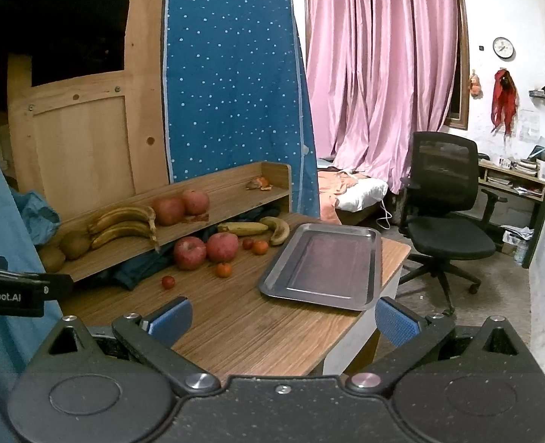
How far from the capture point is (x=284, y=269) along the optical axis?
0.545 m

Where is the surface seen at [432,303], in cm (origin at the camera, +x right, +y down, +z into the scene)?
(93.9, 47.6, 142.1)

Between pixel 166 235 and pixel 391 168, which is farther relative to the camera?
pixel 391 168

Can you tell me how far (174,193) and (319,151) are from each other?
2440mm

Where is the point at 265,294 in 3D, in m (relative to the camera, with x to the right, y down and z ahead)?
(-0.011, 0.121, 0.458)

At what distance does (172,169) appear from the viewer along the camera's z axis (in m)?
0.649

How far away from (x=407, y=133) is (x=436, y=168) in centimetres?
81.2

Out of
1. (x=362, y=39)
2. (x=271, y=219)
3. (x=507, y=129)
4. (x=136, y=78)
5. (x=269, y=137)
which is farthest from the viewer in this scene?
(x=362, y=39)

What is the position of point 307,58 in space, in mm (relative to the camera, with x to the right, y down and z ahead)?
(362, -1796, 2715)

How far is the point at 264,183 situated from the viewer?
81.6 cm

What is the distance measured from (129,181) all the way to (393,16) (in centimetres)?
262.5

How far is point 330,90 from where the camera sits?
2651 mm

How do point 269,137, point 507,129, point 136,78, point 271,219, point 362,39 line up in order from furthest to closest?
point 362,39, point 507,129, point 269,137, point 271,219, point 136,78

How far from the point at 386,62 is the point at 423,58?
34.7cm

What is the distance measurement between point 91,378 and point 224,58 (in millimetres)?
735

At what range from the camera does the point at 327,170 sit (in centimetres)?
259.3

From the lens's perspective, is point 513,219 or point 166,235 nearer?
point 166,235

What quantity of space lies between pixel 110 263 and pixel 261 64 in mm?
627

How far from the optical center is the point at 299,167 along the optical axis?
0.898m

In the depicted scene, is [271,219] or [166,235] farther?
[271,219]

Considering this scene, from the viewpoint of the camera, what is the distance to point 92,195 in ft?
1.689

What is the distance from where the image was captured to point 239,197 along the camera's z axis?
741mm

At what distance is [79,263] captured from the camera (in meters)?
0.441
